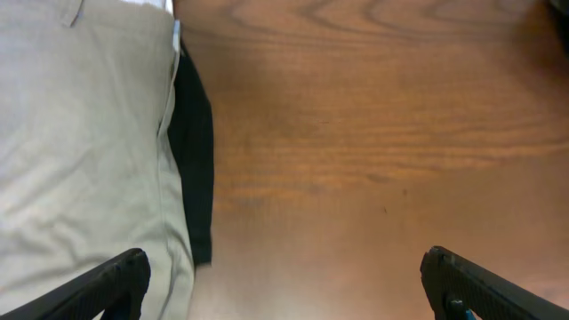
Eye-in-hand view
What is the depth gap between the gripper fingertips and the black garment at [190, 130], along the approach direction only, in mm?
233 mm
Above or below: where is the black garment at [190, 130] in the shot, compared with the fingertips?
above
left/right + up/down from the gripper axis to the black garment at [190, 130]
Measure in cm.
left: 10.7 cm, down: 3.9 cm
